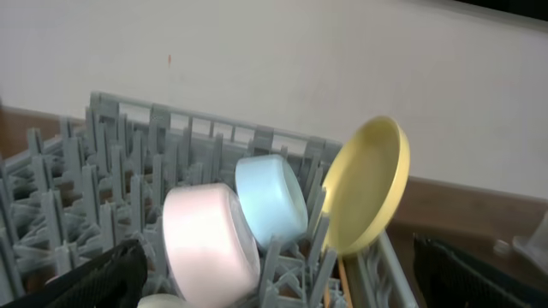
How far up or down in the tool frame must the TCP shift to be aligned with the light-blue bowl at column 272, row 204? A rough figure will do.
For the arm to point straight at the light-blue bowl at column 272, row 204, its up/down shift in the end effector's frame is 10 cm down.
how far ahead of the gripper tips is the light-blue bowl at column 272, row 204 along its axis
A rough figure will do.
16 cm ahead.
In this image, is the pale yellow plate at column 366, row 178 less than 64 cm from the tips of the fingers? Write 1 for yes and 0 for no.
1
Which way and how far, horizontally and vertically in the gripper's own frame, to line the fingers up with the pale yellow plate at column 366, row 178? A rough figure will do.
Shift 12 cm to the right and 12 cm down.
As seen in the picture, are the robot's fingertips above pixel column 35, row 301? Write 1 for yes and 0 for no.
1.
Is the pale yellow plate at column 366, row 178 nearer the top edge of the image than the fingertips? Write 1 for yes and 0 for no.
1.
